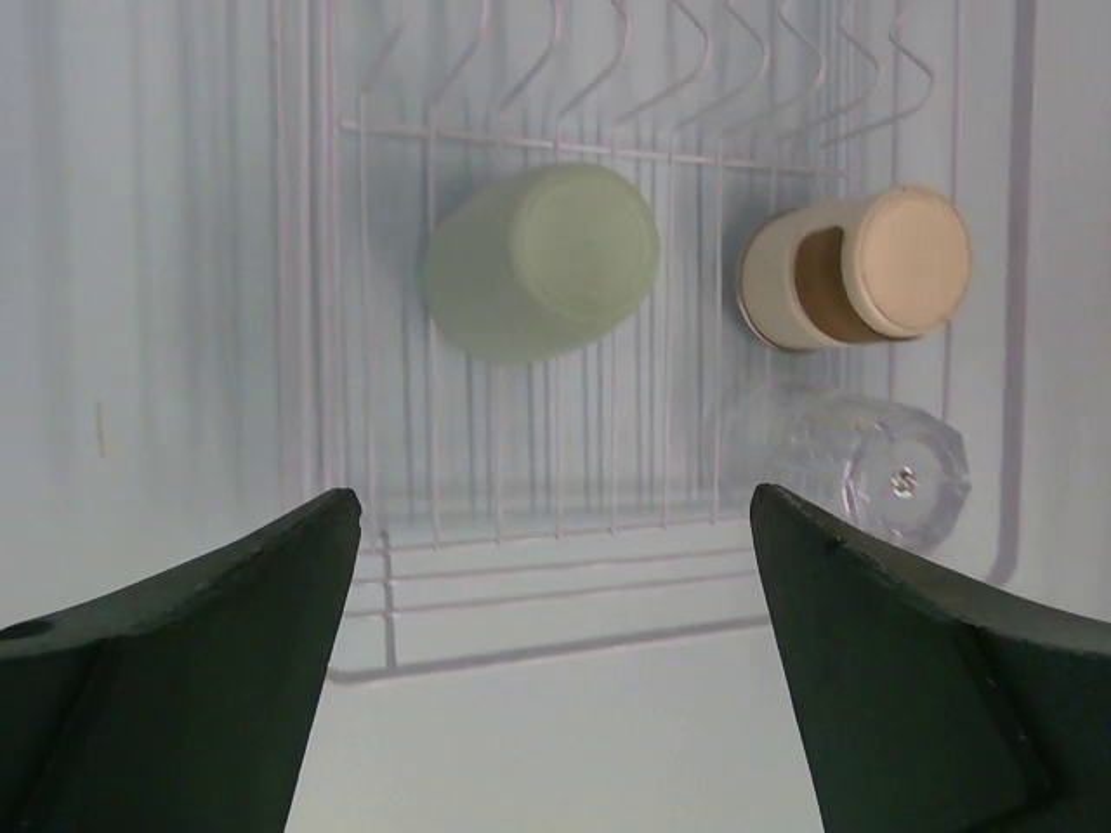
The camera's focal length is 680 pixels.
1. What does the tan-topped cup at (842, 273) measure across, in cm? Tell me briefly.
Looks like 6.4 cm.
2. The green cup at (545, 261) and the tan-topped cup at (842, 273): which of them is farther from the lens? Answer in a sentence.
That would be the tan-topped cup.
